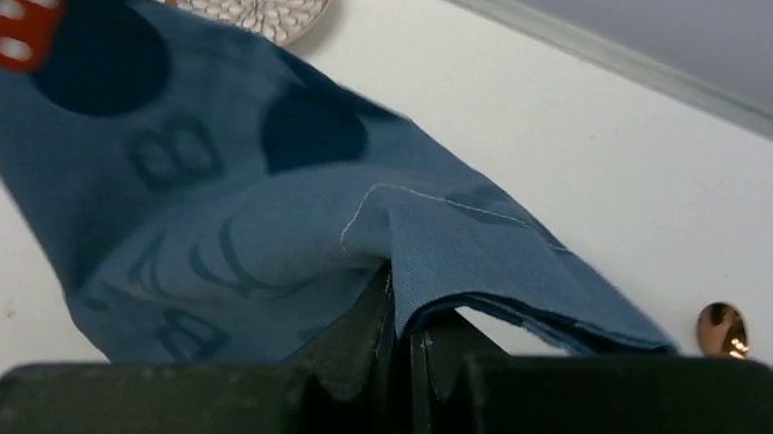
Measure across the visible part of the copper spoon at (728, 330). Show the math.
True size ≈ 4.2 cm
Endpoints: (698, 330), (746, 330)
Size in the image = 746 − 698 = 48 px
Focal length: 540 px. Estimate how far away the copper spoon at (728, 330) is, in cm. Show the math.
Distance = focal length × true size / size in the image = 540 × 4.2 / 48 = 47.2 cm
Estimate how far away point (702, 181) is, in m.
0.54
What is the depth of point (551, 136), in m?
0.58
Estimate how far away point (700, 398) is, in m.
0.03
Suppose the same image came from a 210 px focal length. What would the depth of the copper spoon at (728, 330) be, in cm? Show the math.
Distance = focal length × true size / size in the image = 210 × 4.2 / 48 = 18.4 cm
